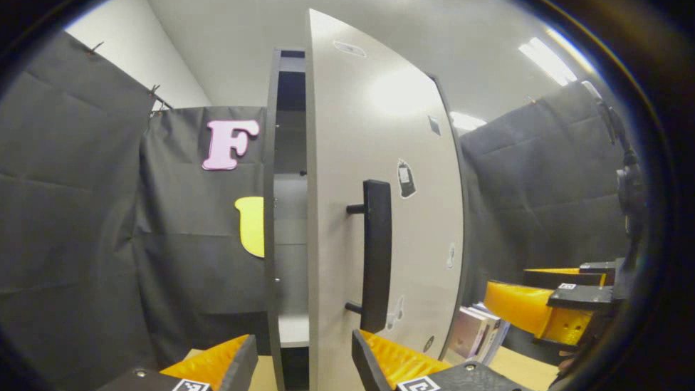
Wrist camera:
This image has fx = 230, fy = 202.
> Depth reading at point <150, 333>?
About 12.5 inches
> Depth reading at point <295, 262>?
About 13.7 inches
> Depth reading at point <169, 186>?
About 18.4 inches
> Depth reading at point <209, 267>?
About 18.0 inches
